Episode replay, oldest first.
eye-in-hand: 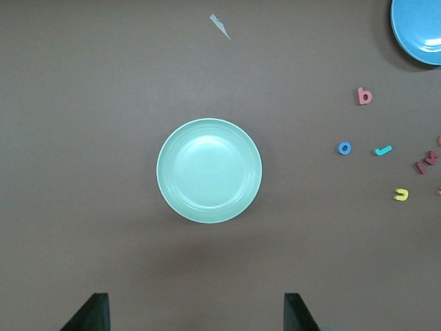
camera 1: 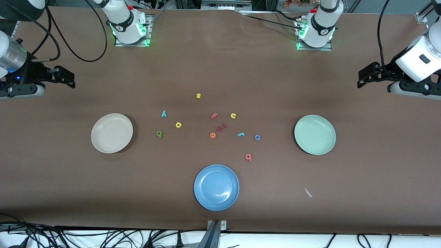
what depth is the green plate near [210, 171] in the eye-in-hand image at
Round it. 0.58 m
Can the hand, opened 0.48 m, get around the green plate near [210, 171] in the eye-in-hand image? yep
